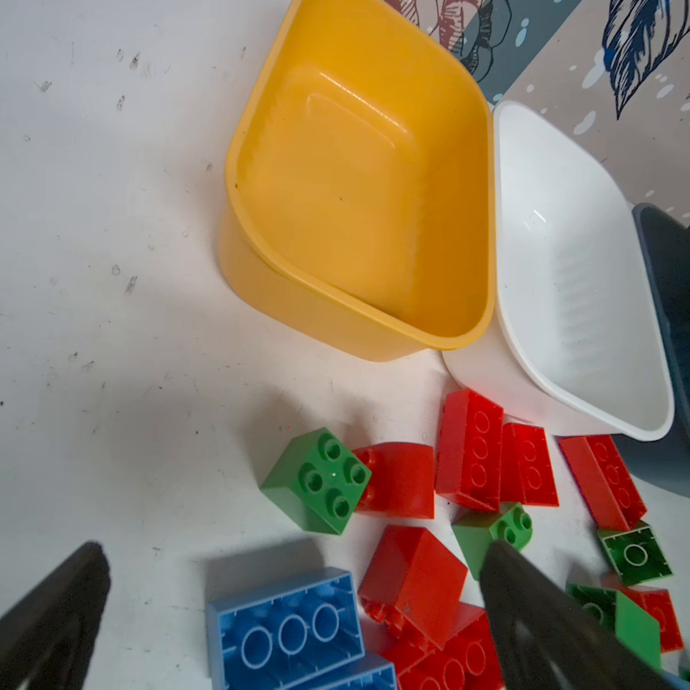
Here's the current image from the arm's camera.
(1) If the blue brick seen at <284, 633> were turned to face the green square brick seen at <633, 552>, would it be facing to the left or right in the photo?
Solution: right
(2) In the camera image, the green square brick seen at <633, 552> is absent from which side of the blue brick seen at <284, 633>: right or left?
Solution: left
